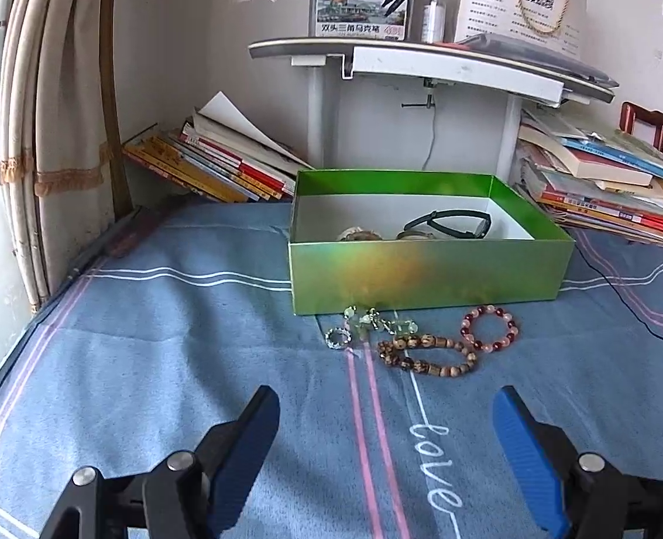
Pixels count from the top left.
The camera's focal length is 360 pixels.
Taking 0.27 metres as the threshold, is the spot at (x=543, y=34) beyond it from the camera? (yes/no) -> Yes.
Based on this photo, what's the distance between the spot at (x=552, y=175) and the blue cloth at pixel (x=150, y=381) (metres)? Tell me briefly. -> Roughly 0.568 metres.
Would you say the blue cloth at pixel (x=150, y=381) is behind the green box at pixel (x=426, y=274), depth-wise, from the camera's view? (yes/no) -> No.
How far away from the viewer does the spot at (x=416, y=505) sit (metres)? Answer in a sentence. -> It's about 0.170 metres away.
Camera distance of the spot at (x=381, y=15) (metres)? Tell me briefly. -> About 0.403 metres.
